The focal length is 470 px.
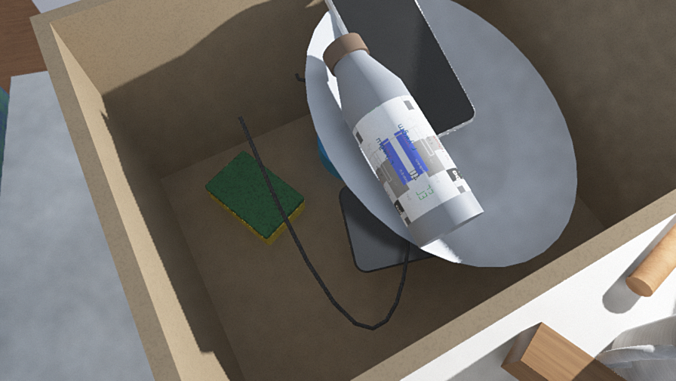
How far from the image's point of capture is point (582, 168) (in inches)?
18.49

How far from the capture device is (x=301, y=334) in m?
0.427

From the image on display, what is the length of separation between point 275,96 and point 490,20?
9.54 inches

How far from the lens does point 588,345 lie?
1.407 feet

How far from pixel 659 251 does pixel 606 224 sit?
5.1 centimetres

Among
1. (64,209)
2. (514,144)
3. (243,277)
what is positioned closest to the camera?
(514,144)

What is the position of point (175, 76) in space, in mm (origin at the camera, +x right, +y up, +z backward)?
(-136, 95, -391)

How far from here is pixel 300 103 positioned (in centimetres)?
51.1

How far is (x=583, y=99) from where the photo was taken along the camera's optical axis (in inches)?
16.93

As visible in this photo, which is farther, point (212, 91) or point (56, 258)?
point (56, 258)

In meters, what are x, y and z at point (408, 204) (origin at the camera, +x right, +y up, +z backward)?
(0.042, -0.008, -0.281)

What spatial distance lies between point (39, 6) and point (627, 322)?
2.784ft

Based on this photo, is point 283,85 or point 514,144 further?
point 283,85

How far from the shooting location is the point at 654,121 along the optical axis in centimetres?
37.5

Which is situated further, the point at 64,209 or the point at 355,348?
the point at 64,209

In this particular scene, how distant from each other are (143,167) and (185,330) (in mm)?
199

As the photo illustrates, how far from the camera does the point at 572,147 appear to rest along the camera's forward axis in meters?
0.409

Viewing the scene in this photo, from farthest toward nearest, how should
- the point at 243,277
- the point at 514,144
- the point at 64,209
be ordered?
1. the point at 64,209
2. the point at 243,277
3. the point at 514,144

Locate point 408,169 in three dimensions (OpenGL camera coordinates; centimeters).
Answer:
(4.2, 1.2, -27.9)

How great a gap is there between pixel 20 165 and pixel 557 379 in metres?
0.561

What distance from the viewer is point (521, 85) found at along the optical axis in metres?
0.429

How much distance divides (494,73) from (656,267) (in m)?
0.235

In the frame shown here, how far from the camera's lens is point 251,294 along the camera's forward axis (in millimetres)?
443
